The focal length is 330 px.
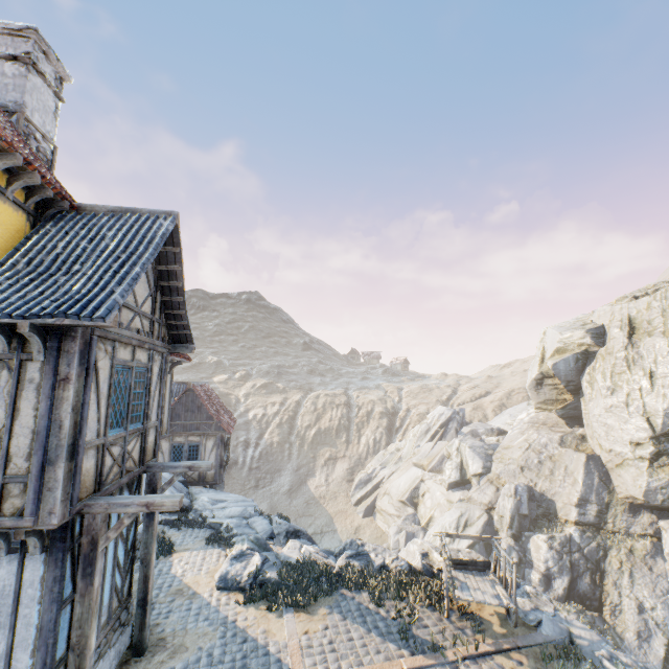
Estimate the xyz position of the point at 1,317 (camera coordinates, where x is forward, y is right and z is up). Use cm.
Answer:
(486, -484, 25)

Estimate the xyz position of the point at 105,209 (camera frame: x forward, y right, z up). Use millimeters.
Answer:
(7609, -5220, 2842)

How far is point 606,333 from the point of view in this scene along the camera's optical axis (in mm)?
27391

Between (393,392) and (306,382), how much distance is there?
1995cm

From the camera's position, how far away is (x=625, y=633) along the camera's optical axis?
18.3 metres

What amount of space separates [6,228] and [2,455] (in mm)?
4018

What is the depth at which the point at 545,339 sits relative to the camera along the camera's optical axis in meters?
34.2

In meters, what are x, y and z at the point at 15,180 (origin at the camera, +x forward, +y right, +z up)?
(6.04, -5.77, 2.78)

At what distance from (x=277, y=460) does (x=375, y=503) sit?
15408mm

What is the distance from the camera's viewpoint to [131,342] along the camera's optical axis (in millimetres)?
7039

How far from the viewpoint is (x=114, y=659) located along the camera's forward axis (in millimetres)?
7176

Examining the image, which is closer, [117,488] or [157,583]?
[117,488]

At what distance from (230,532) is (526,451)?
26.6m

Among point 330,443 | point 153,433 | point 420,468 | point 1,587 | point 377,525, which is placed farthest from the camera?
point 330,443

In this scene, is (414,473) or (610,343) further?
(414,473)

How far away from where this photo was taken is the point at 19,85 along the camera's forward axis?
811cm

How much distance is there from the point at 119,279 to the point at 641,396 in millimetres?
29042

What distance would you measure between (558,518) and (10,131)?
33071 millimetres

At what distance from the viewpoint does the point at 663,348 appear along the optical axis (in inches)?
843

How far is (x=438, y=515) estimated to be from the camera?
30562mm

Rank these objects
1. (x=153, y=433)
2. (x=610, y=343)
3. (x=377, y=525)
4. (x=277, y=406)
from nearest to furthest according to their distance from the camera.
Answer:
1. (x=153, y=433)
2. (x=610, y=343)
3. (x=377, y=525)
4. (x=277, y=406)

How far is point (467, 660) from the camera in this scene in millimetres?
7512
